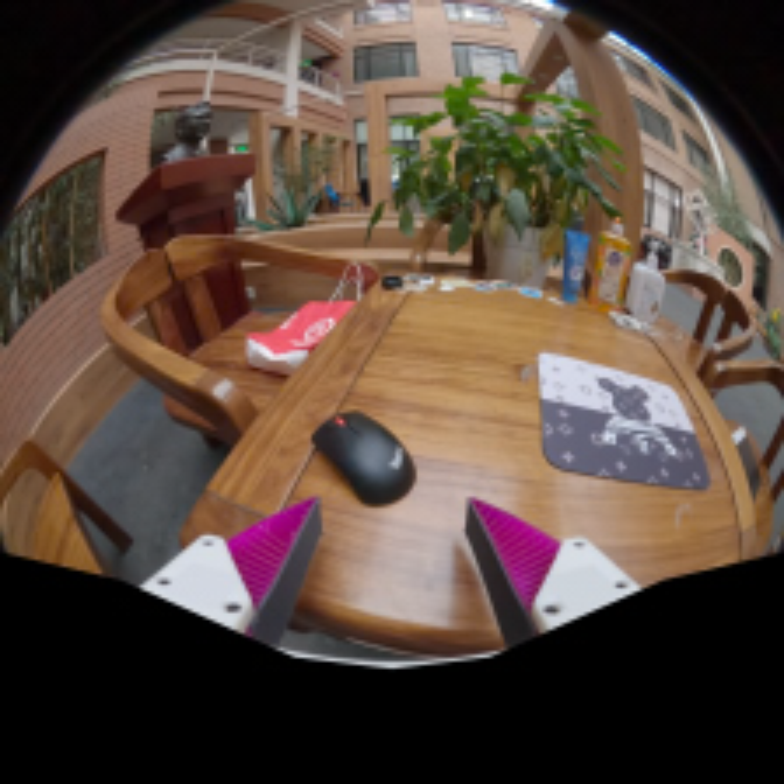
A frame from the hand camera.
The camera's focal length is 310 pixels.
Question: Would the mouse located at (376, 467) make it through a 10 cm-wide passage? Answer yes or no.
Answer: yes

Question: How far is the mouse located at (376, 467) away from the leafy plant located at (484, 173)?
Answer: 1043 mm

